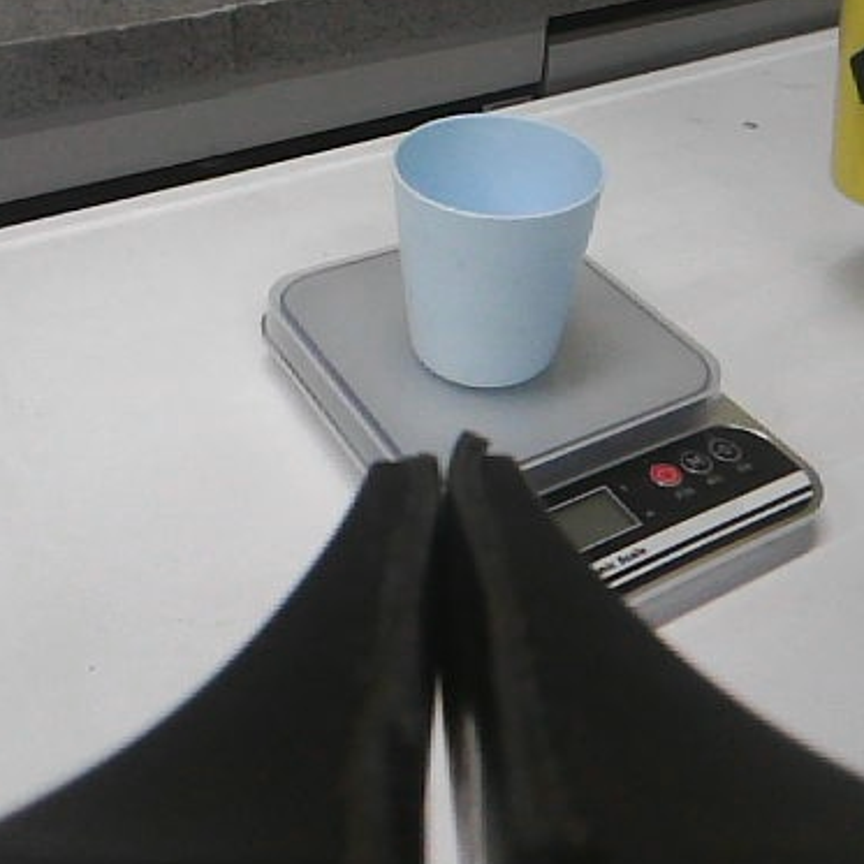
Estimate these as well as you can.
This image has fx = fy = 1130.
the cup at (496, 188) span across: 6.5 cm
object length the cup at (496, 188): 10.3 cm
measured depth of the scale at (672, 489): 41.0 cm
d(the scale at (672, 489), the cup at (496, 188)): 13.2 cm
